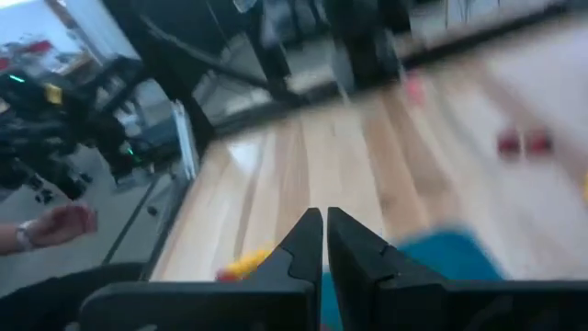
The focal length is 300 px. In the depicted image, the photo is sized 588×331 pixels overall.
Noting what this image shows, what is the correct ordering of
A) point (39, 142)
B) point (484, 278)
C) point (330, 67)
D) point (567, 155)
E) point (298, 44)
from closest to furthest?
point (484, 278) → point (567, 155) → point (39, 142) → point (330, 67) → point (298, 44)

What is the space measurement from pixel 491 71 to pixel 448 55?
0.305 feet

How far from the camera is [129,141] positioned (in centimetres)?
70.0

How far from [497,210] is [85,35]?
4.099 m

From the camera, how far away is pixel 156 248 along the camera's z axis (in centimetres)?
44.3

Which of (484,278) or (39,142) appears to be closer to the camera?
(484,278)

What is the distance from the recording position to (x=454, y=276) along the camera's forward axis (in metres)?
0.219

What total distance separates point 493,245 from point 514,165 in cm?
10.5

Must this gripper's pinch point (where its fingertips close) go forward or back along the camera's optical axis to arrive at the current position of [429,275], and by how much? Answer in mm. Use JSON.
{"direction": "back", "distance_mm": 50}

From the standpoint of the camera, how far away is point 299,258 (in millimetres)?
67

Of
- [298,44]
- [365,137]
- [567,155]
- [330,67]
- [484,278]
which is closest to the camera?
[484,278]

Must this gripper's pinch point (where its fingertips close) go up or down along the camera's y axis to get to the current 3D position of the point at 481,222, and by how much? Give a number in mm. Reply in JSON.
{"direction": "down", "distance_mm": 35}

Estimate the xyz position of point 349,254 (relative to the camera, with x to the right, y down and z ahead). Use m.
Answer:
(0.013, 0.021, 0.072)

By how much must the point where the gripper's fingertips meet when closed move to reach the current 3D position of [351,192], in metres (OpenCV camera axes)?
(0.061, 0.015, 0.271)

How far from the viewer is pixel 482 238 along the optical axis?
0.272 m

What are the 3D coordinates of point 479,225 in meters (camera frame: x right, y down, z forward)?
(0.176, 0.056, 0.282)

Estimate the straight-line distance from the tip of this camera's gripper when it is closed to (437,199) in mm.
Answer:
258

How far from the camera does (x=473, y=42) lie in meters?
0.516

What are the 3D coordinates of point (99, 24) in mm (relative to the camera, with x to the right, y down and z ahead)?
(-2088, -1520, 3152)

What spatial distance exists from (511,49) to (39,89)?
82.4cm

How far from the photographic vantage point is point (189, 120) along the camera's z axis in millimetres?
597

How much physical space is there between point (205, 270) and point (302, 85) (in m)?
0.425

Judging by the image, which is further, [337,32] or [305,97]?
[305,97]

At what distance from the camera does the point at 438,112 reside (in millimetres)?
433

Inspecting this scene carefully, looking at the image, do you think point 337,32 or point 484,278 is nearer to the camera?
point 484,278

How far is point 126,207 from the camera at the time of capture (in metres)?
2.204
